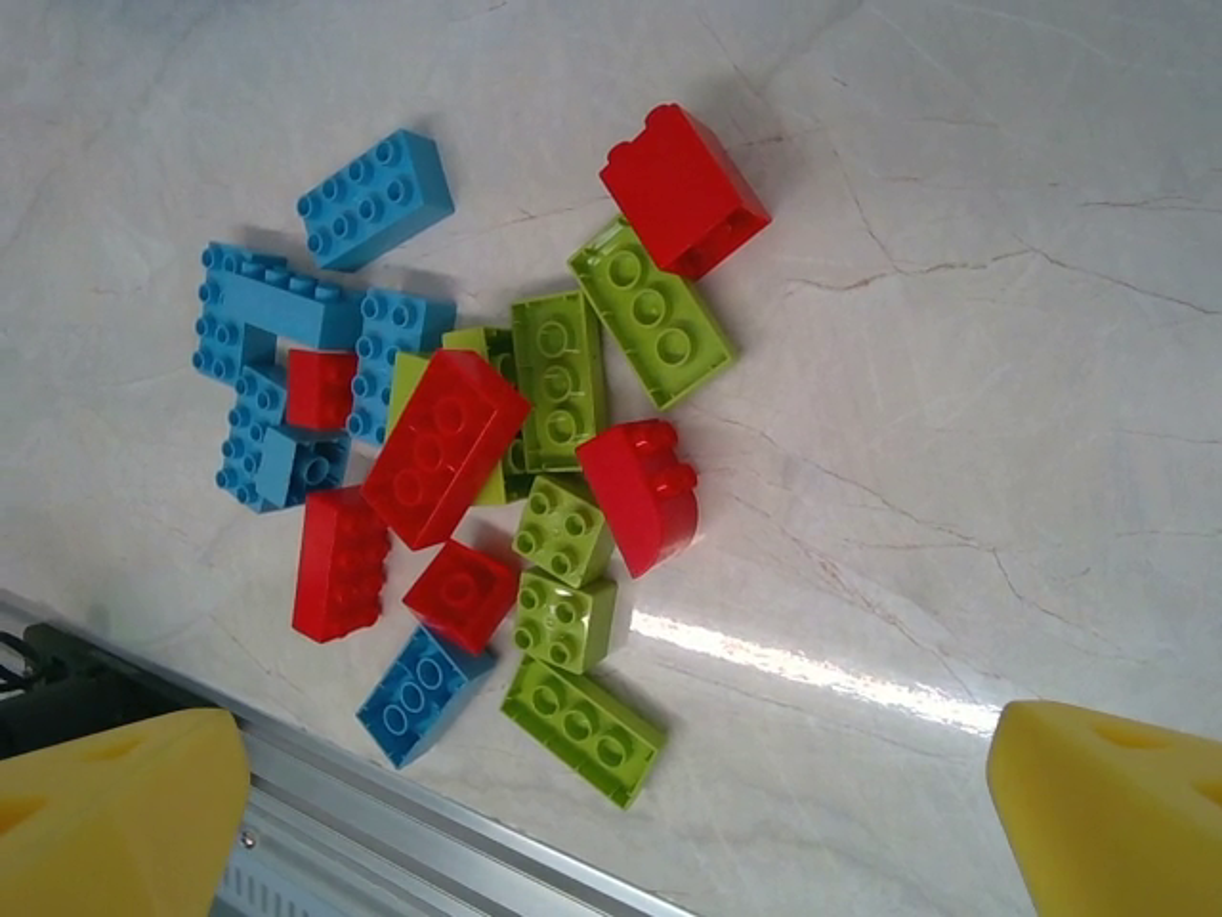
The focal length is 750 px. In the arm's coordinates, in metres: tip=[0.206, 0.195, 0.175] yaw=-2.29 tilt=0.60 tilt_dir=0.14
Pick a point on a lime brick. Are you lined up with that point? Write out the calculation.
Lime brick: at (650, 316)
Where the gripper would land, going straight down: (852, 531)
Offset right in the image ≈ -0.066 m
Offset up in the image ≈ 0.071 m
Image right, in the arm's axes = (cos(yaw), sin(yaw)) = (cos(-2.29), sin(-2.29)) = (-0.659, -0.752)
Image up, in the arm's axes = (-sin(yaw), cos(yaw)) = (0.752, -0.659)
Move = offset right * image right + offset up * image up = -0.066 * (-0.659, -0.752) + 0.071 * (0.752, -0.659) = (0.097, 0.003) m
Goal = tip + move = (0.206, 0.195) + (0.097, 0.003) = (0.303, 0.198) m
Length of the move = sqrt(0.097^2 + 0.003^2) = 0.097 m
Lined up (within 0.02 m)? 0.097 >= 0.02, so no
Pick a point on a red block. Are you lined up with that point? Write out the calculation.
Red block: at (684, 188)
Where the gripper would land, going straight down: (852, 531)
Offset right in the image ≈ -0.044 m
Offset up in the image ≈ 0.105 m
Image right, in the arm's axes = (cos(yaw), sin(yaw)) = (cos(-2.29), sin(-2.29)) = (-0.659, -0.752)
Image up, in the arm's axes = (-sin(yaw), cos(yaw)) = (0.752, -0.659)
Move = offset right * image right + offset up * image up = -0.044 * (-0.659, -0.752) + 0.105 * (0.752, -0.659) = (0.108, -0.036) m
Goal = tip + move = (0.206, 0.195) + (0.108, -0.036) = (0.314, 0.159) m
Length of the move = sqrt(0.108^2 + (-0.036)^2) = 0.114 m
Lined up (within 0.02 m)? 0.114 >= 0.02, so no
